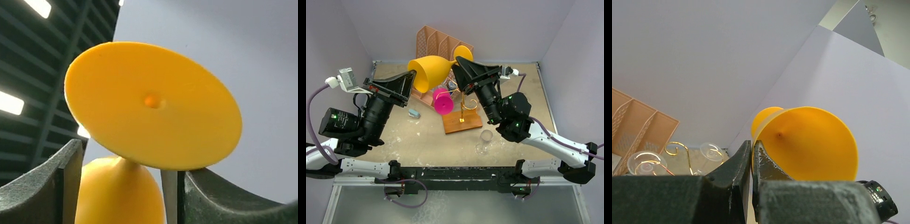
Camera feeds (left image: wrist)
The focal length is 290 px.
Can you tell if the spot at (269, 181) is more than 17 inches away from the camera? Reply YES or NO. YES
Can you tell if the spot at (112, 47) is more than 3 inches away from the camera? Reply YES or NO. YES
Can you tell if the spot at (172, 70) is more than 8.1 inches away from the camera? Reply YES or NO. NO
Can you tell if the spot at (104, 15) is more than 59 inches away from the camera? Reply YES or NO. YES
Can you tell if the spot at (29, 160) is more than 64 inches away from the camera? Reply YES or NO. YES
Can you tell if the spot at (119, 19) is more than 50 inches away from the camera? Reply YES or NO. NO
